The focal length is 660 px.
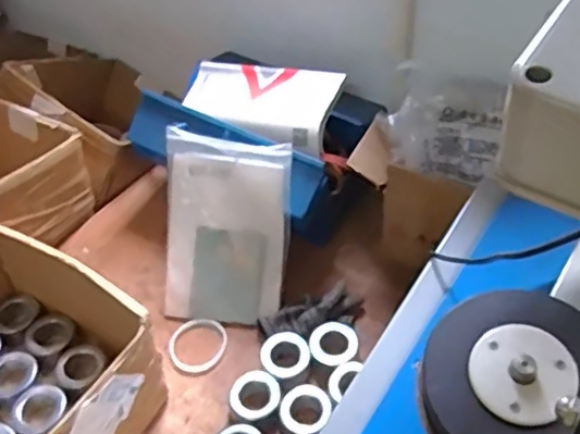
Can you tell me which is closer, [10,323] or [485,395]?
[485,395]

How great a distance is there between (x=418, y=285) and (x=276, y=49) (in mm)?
593

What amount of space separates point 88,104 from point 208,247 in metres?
0.58

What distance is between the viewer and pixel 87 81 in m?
1.38

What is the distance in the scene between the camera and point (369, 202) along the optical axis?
43.42 inches

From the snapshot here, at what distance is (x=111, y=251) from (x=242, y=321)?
11.12 inches

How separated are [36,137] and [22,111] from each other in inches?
1.94

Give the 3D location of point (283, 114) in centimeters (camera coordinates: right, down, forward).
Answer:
(-1.0, -15.8, 101.7)

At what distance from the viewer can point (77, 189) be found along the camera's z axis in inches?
43.59

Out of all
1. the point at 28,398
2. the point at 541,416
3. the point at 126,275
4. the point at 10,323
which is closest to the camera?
the point at 541,416

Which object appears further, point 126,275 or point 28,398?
point 126,275

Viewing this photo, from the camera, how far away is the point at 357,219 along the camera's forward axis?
1108 mm

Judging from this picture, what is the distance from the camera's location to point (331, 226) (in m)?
1.11

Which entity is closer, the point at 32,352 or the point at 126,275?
the point at 32,352

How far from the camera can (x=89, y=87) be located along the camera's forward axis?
4.557 ft

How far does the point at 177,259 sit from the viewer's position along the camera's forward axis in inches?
39.73

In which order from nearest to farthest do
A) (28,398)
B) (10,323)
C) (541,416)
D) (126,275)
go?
(541,416) < (28,398) < (10,323) < (126,275)

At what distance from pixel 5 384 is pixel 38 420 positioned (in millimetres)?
81

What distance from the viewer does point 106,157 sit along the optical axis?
1147 mm

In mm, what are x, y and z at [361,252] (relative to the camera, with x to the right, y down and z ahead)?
(118, 59, 1089)

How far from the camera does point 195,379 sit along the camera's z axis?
0.96 m

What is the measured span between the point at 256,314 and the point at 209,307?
0.235 ft

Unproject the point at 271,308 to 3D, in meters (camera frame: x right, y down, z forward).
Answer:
(-0.027, 0.135, 0.989)
